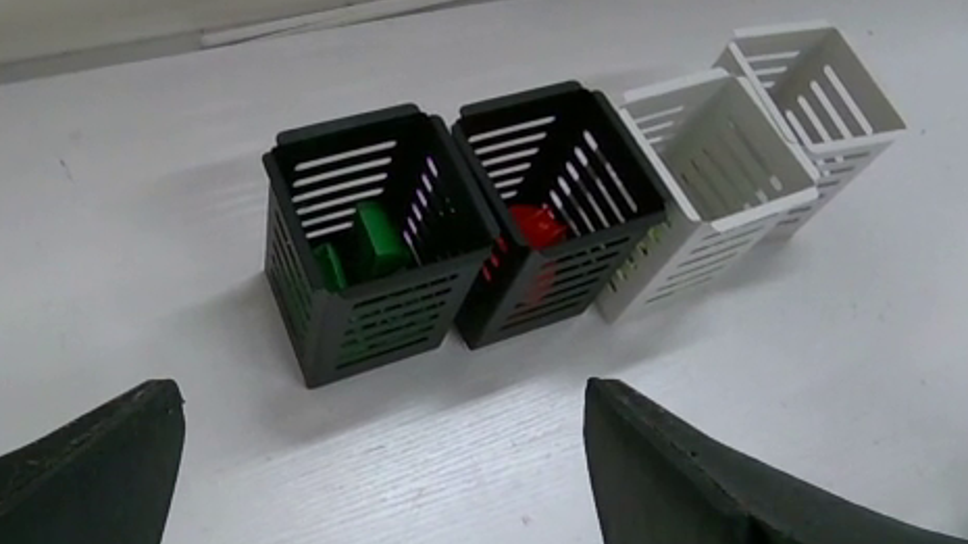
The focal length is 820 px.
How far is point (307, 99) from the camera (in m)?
0.501
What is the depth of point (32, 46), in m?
0.492
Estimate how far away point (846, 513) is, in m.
0.085
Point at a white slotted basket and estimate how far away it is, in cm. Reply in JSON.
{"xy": [804, 67], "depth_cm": 48.3}
